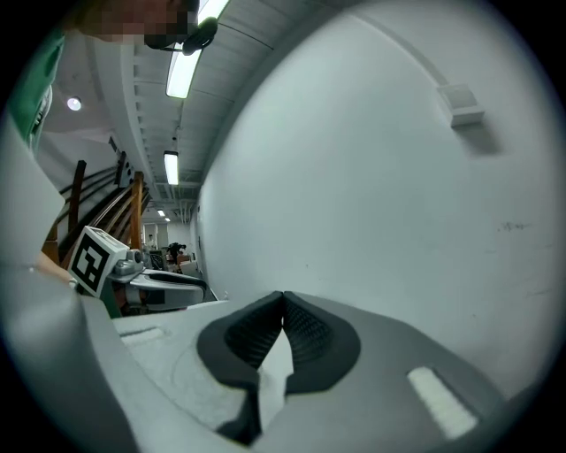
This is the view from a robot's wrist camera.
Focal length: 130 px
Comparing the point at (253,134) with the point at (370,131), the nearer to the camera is the point at (370,131).
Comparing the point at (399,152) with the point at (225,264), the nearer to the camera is the point at (399,152).
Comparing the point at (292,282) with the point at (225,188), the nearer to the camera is the point at (292,282).
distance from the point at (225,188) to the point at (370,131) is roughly 51 in
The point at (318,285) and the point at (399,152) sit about 18 in from each other.
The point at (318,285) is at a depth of 17 in.
